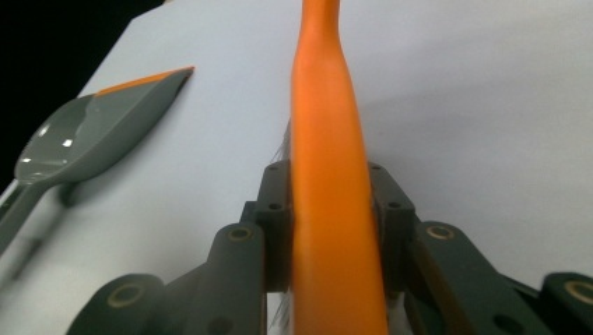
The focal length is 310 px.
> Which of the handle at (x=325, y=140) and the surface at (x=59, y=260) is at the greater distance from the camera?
The surface at (x=59, y=260).
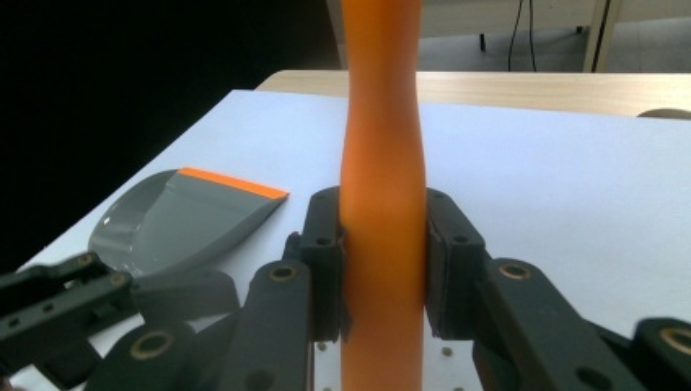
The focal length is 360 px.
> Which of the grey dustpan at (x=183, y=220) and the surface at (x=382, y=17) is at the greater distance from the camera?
The grey dustpan at (x=183, y=220).
